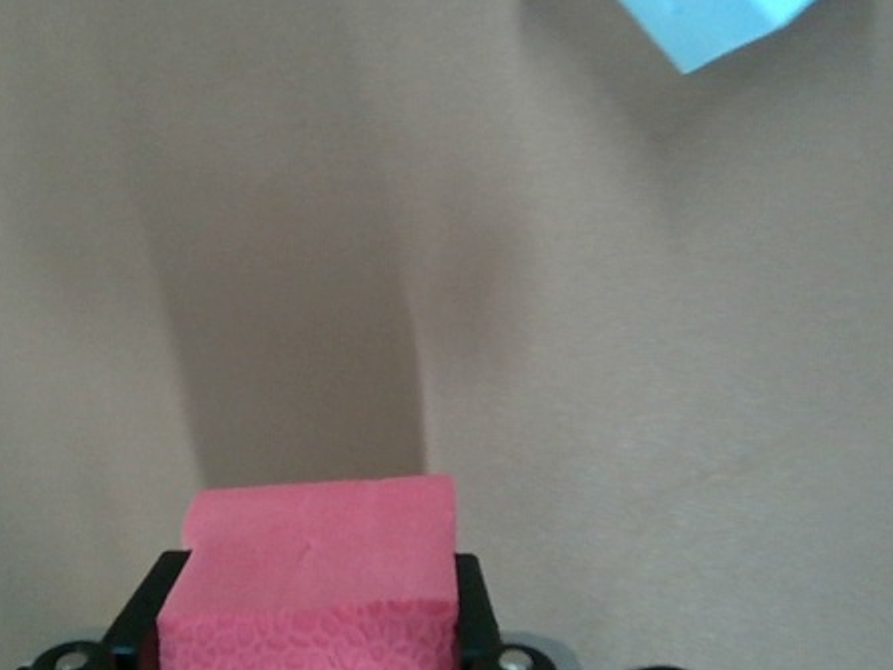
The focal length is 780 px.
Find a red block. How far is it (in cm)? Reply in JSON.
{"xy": [316, 642], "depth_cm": 12.9}
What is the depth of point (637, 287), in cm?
20.5
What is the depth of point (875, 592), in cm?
21.1
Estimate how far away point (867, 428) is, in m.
0.20
